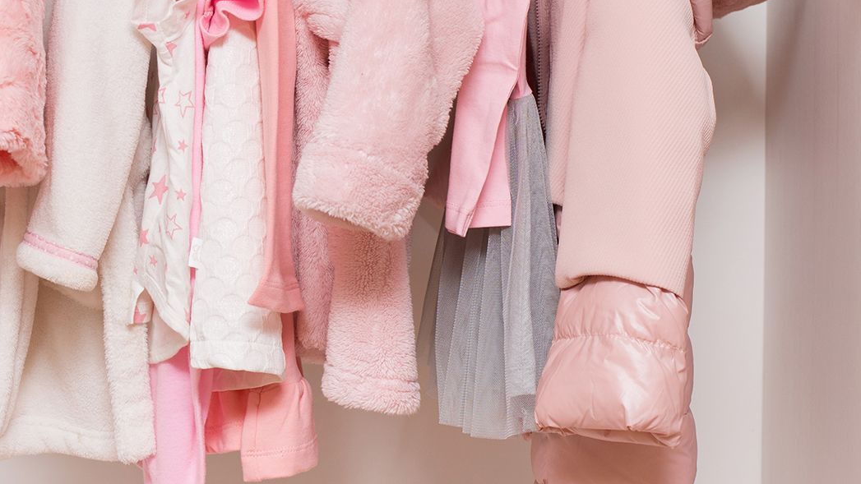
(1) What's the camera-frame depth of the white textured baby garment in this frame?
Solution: approx. 114.4 centimeters
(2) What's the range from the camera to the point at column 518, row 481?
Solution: approx. 148.9 centimeters
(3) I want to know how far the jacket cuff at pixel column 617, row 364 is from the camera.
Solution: approx. 105.1 centimeters
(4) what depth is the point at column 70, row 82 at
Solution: approx. 114.1 centimeters
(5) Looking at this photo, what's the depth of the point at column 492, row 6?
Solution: approx. 115.7 centimeters
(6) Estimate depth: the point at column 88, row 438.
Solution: approx. 121.1 centimeters
